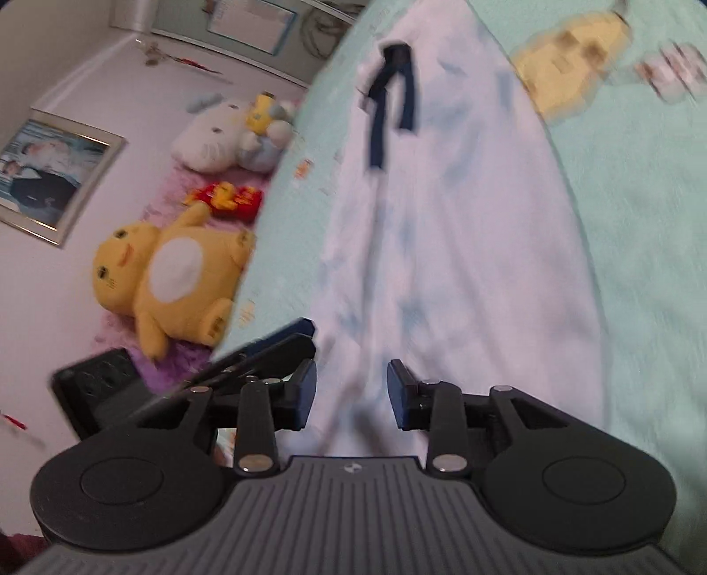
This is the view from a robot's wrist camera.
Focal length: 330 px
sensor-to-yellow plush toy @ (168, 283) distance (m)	0.93
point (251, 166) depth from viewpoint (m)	1.41
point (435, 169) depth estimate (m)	0.21
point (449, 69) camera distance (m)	0.24
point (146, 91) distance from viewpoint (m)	1.55
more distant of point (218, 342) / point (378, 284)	point (218, 342)
